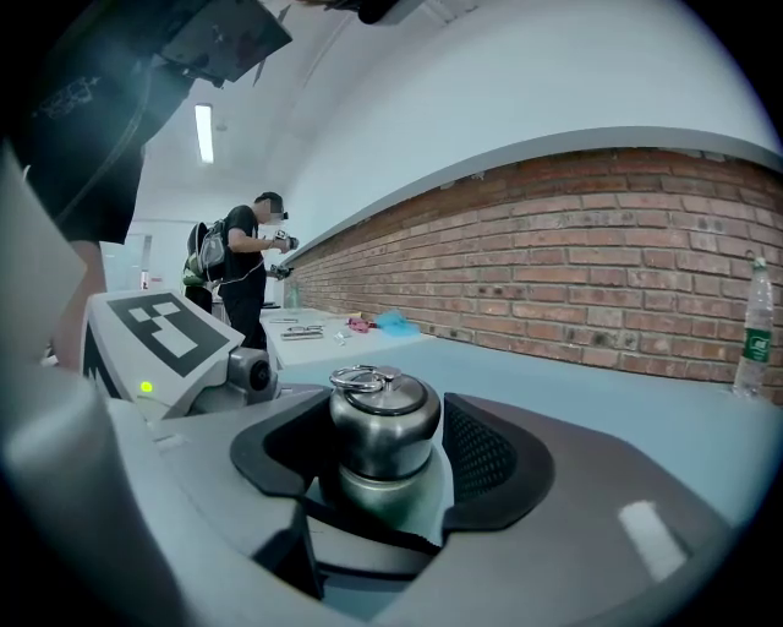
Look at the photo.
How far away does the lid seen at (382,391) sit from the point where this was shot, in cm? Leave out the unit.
7.7
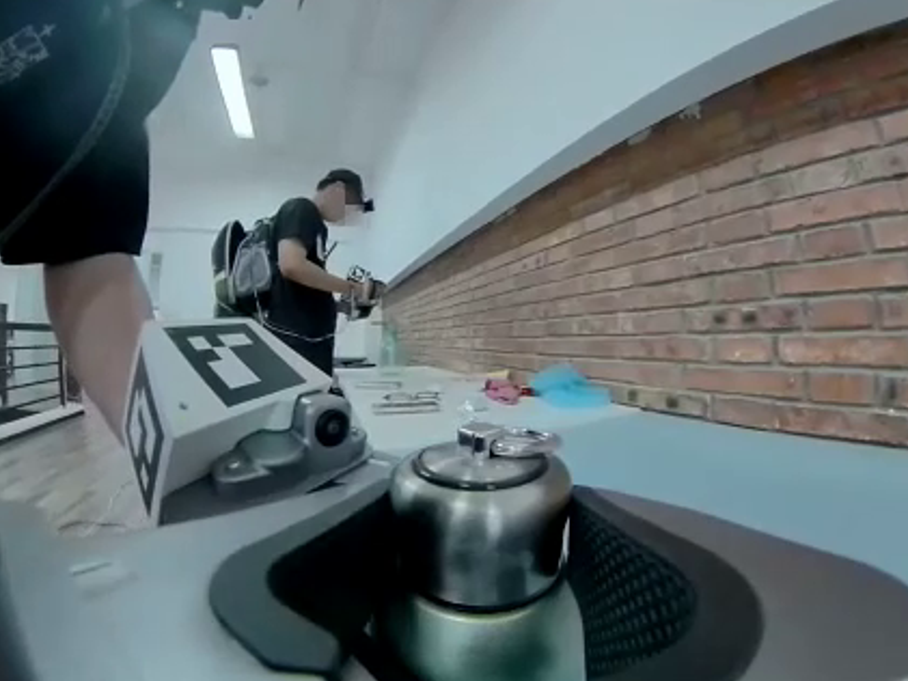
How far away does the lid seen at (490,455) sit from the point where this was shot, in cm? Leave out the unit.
8.7
